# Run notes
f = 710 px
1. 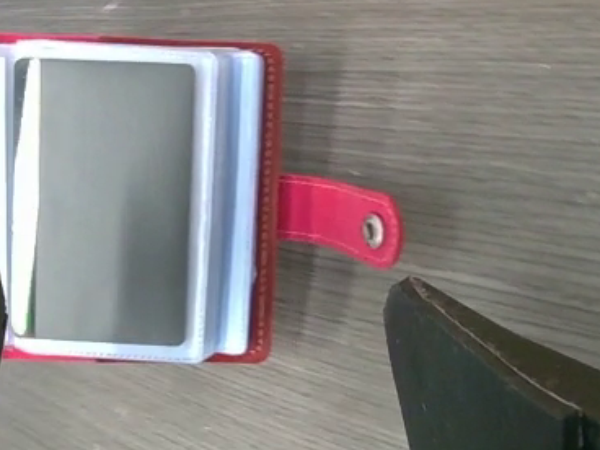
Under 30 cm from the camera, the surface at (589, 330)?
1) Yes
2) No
1
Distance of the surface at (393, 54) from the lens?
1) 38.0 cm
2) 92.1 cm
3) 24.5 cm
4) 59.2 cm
3
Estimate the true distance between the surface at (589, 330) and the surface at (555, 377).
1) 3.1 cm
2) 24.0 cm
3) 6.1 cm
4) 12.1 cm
4
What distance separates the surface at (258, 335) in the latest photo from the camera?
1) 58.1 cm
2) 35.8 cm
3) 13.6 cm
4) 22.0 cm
4
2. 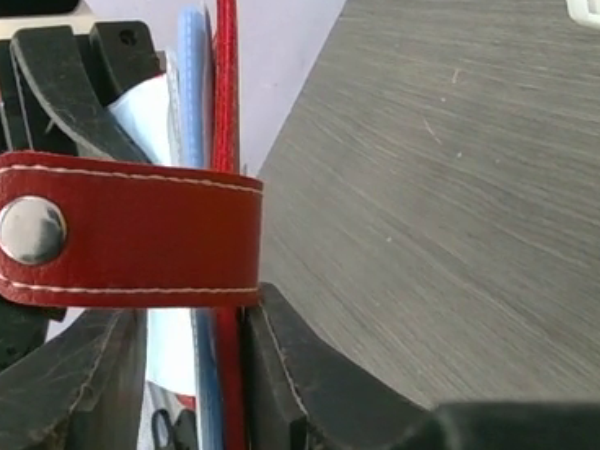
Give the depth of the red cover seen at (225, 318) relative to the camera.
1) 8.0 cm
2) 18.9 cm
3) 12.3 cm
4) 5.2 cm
3
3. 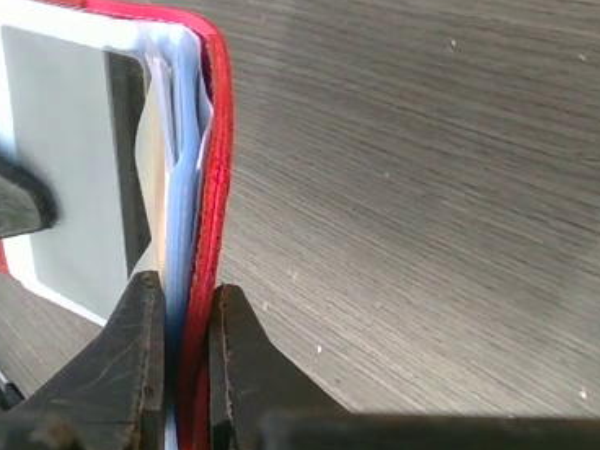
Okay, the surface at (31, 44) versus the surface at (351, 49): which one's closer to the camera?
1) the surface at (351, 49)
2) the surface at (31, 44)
2
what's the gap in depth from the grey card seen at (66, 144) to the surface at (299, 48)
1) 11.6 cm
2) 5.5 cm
1
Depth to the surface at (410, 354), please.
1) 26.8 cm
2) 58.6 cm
1
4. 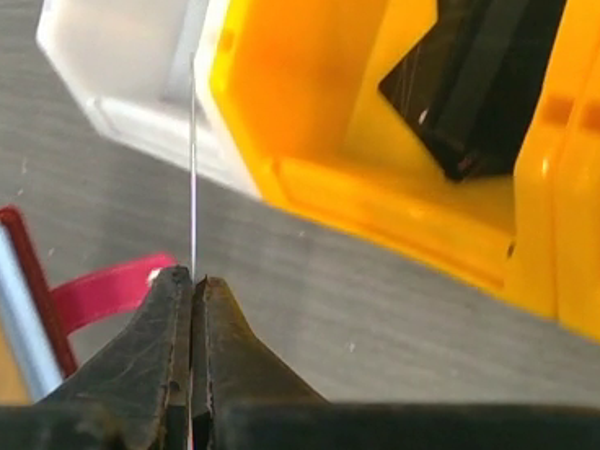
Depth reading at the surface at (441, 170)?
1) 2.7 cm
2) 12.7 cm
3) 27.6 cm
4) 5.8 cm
3
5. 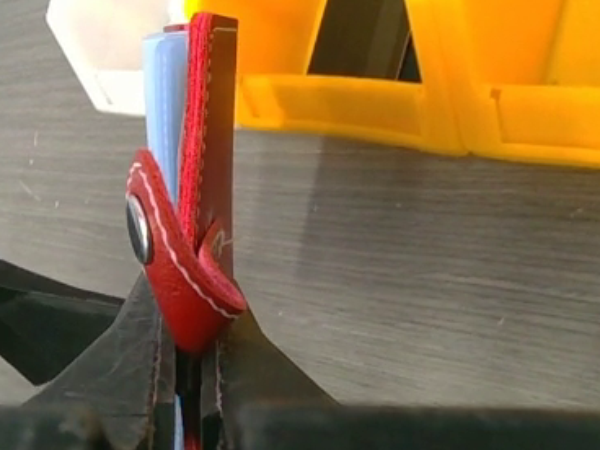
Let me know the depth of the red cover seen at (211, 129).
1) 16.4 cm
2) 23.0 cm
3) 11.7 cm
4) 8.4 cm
3
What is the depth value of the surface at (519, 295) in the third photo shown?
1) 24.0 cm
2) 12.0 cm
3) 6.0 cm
1
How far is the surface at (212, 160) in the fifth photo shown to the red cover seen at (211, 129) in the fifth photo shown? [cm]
0.5 cm
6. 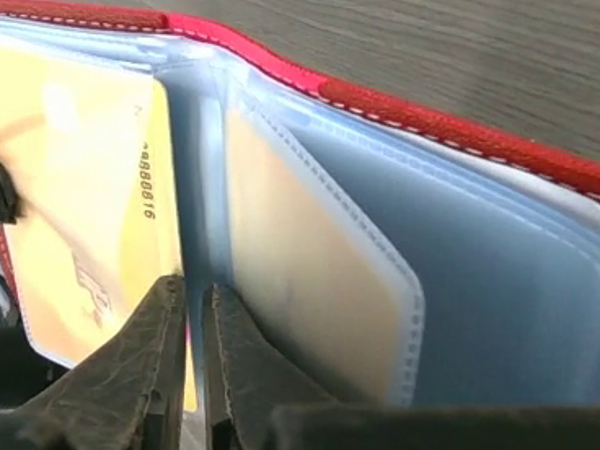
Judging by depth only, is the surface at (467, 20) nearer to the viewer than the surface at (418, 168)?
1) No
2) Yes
1
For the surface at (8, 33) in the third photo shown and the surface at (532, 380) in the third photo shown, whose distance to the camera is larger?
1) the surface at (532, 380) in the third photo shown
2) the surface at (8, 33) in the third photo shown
1
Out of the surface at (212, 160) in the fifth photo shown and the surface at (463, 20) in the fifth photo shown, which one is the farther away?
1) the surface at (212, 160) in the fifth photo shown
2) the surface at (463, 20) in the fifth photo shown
2
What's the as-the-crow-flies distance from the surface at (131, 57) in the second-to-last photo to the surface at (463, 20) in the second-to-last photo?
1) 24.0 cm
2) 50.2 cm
1
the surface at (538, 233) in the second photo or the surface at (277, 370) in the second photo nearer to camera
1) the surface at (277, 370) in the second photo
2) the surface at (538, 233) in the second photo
1
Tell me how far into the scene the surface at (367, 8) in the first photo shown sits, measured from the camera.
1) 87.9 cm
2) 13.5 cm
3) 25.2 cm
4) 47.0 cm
3
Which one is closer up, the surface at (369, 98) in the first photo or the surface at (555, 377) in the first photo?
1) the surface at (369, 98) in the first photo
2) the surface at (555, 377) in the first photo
2
